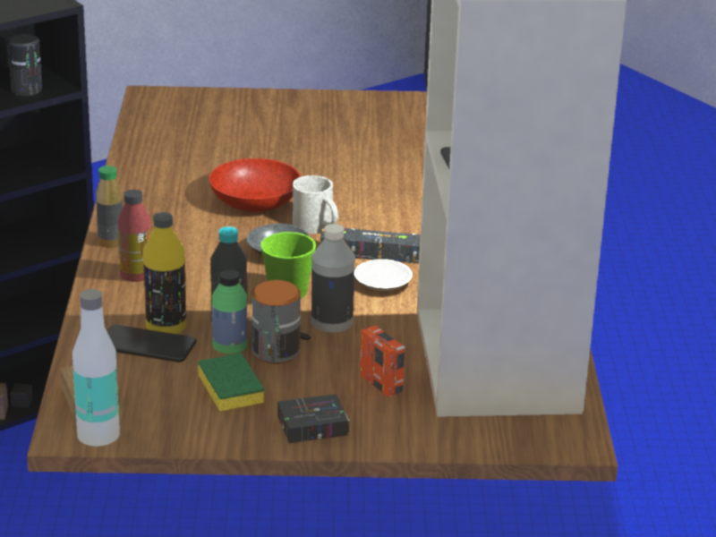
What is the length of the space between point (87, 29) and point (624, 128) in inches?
69.23

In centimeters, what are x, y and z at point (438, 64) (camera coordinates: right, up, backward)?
(12.0, 30.3, -264.3)

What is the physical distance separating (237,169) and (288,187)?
104mm

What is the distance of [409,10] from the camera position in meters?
5.96

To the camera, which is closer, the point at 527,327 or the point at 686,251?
the point at 527,327

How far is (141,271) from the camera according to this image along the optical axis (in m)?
2.93

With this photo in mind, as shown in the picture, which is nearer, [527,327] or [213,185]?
[527,327]

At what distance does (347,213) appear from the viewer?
3170 mm

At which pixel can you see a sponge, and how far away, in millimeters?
(231, 381), 2628 millimeters

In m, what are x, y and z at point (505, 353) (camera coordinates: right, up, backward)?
(0.213, -0.123, -2.565)

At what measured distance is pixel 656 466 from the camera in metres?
4.10

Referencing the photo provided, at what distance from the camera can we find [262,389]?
102.95 inches

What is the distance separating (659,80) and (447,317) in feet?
12.32

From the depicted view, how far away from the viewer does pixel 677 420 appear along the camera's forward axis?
4275 mm

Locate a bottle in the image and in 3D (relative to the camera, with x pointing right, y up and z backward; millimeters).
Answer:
[108, 207], at (-420, 103, -2996)

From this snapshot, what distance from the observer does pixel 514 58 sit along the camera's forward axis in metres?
2.34

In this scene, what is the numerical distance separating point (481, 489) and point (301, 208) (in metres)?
1.17

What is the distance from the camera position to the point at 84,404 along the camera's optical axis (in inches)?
98.03

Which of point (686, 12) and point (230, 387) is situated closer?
point (230, 387)
